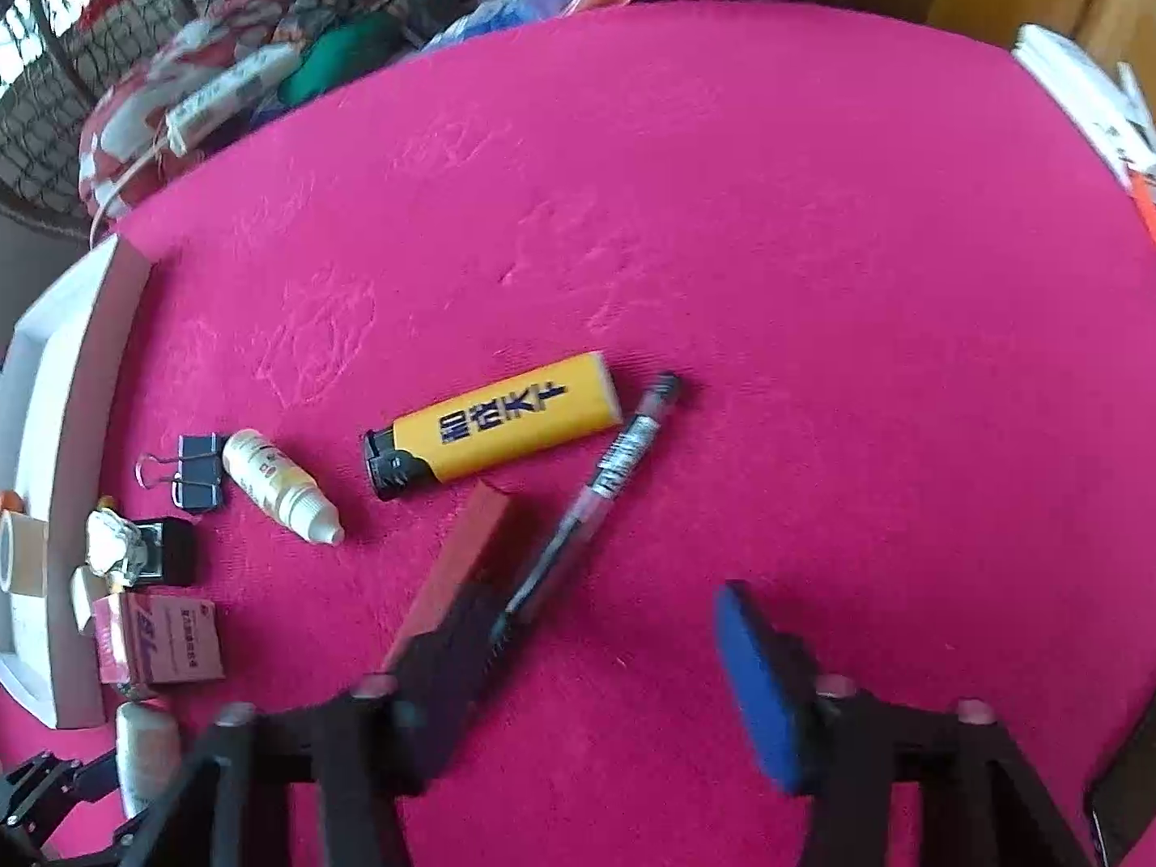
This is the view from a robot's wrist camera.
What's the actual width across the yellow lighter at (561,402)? For the yellow lighter at (561,402), the width is 0.022 m.
